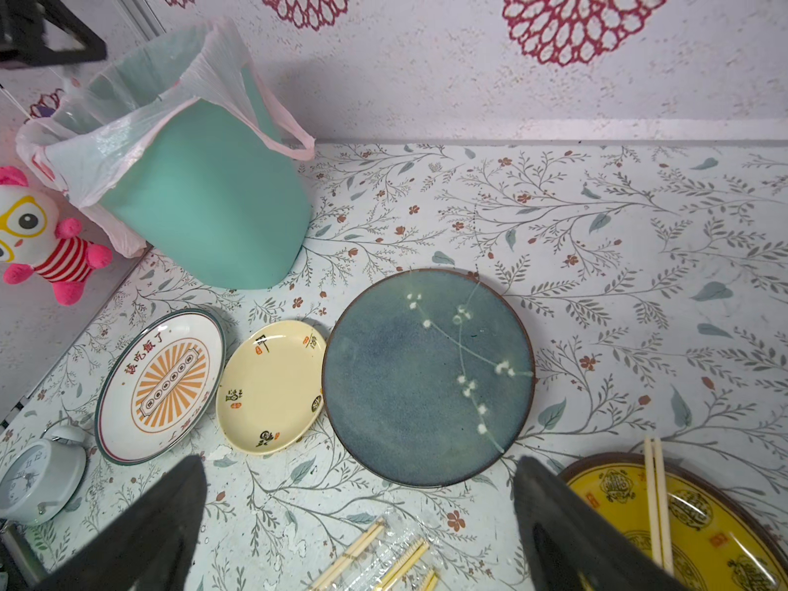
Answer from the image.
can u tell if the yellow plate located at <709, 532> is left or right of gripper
Should be right.
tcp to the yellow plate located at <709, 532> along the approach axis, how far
Roughly 76 millimetres.
